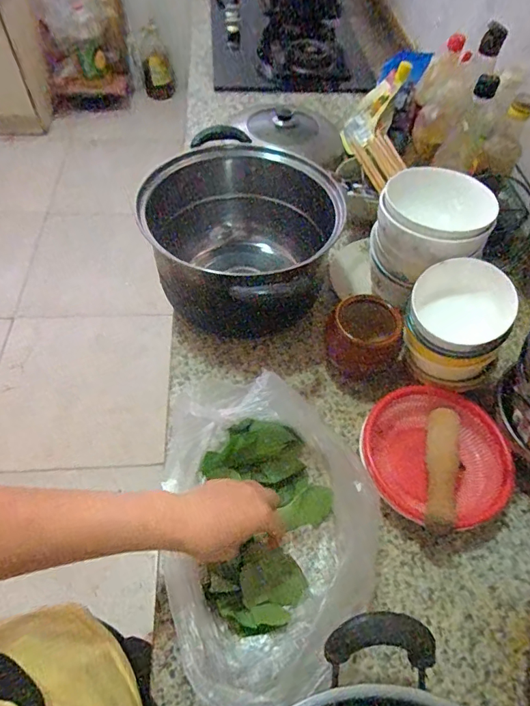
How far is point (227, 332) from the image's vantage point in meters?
0.681

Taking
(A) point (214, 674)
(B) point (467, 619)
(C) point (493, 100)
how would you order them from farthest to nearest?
1. (C) point (493, 100)
2. (B) point (467, 619)
3. (A) point (214, 674)

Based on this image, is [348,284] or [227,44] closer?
[348,284]

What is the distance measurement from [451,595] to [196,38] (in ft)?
6.472

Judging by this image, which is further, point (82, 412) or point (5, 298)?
point (5, 298)

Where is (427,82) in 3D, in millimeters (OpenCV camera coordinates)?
(325, -541, 901)

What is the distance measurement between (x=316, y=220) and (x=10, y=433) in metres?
1.448

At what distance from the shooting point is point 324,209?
2.466 ft

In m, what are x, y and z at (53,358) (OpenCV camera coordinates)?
(-0.847, 0.022, 1.774)

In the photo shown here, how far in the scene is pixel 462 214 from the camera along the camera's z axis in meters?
0.599

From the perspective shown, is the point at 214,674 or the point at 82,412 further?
the point at 82,412

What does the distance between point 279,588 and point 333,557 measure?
7.3 centimetres

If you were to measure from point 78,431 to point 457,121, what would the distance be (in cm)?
157.1

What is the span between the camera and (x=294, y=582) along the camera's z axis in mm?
486

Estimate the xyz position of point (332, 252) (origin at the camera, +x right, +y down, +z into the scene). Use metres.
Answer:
(0.122, -0.181, 0.807)

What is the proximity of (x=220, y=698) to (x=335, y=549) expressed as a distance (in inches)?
7.74

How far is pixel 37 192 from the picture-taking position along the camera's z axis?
2.310 metres

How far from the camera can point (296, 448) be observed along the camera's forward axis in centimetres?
56.8

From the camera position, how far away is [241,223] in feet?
2.536

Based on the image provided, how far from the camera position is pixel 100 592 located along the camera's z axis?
1.158m

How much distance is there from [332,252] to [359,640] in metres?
0.619

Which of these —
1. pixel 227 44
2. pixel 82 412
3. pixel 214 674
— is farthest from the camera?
pixel 82 412

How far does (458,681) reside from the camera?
44.5cm
